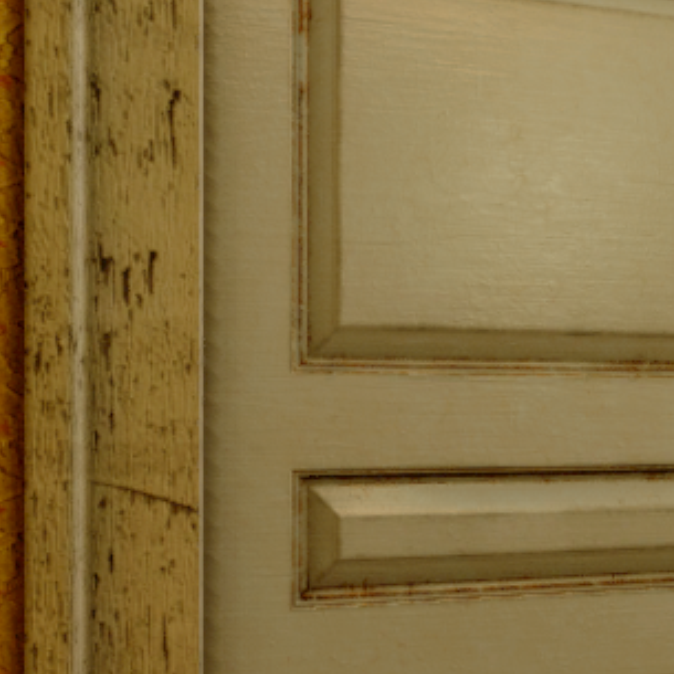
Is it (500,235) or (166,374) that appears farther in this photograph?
(500,235)

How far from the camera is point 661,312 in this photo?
3.91ft

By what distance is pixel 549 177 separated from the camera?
1202mm

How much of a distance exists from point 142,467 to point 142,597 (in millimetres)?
188

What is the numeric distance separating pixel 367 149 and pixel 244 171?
0.20 metres

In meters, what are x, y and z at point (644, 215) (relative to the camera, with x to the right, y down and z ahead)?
(0.54, -0.21, 1.21)

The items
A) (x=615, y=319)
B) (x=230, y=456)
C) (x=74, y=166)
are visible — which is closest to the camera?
(x=74, y=166)

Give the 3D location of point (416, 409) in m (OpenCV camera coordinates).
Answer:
(0.13, 0.12, 1.14)

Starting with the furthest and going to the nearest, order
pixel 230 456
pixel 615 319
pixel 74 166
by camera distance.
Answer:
pixel 615 319 → pixel 230 456 → pixel 74 166

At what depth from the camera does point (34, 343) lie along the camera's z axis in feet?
3.31

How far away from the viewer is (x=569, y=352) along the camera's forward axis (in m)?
1.19

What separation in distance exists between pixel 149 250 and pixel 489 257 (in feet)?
1.74

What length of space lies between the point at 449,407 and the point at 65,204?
2.06 feet

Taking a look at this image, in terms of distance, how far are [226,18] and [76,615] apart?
35.9 inches

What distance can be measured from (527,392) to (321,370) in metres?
0.34

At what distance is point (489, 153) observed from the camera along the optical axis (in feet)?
3.93

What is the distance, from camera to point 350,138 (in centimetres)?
118

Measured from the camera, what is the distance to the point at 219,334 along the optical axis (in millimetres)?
1131

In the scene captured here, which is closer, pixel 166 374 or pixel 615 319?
pixel 166 374

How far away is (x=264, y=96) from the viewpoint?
3.87 feet

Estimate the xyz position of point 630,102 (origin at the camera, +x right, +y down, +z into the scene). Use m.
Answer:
(0.52, -0.40, 1.23)

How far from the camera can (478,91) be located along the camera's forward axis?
47.6 inches
